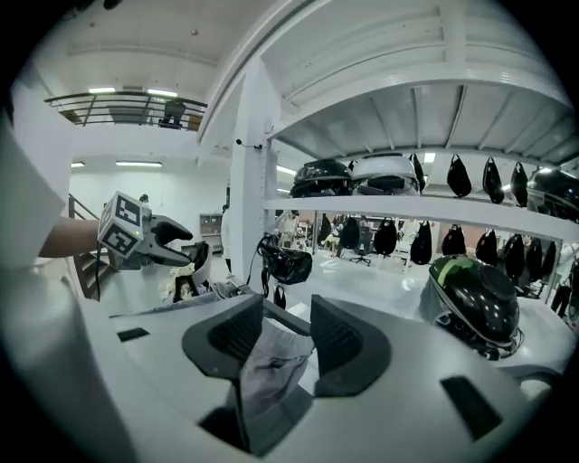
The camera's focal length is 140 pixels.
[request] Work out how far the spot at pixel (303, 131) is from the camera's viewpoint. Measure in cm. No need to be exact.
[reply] About 69 cm.
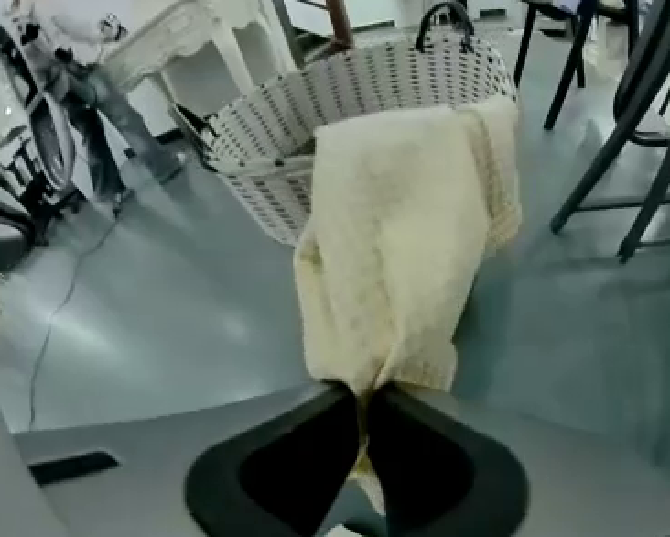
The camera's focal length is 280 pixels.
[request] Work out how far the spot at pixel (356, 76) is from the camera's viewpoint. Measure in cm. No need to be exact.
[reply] About 45 cm.
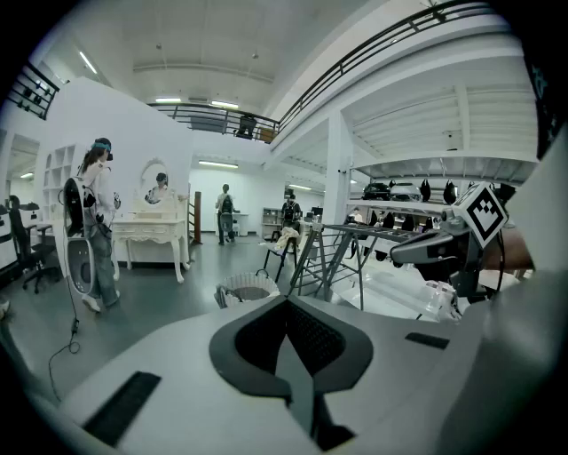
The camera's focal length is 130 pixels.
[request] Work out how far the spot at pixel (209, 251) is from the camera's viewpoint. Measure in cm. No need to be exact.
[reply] About 254 cm.
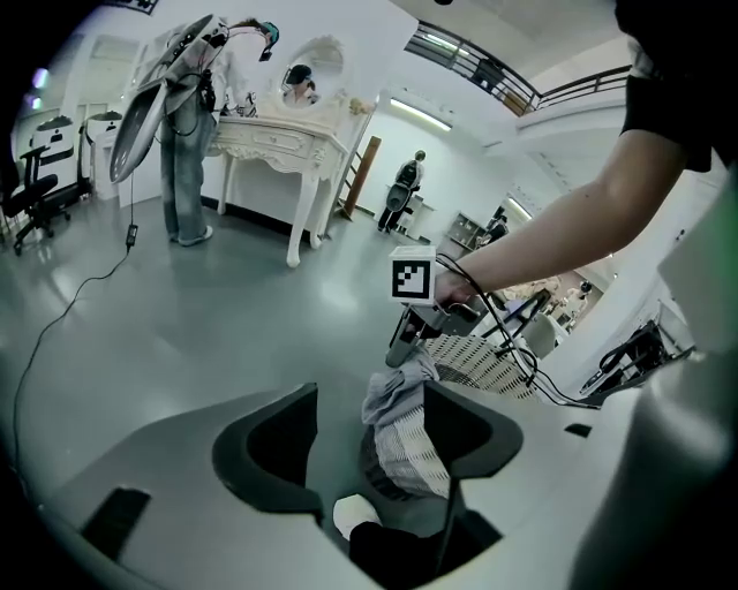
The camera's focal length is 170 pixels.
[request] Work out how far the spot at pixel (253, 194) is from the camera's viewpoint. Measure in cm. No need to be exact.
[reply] About 114 cm.
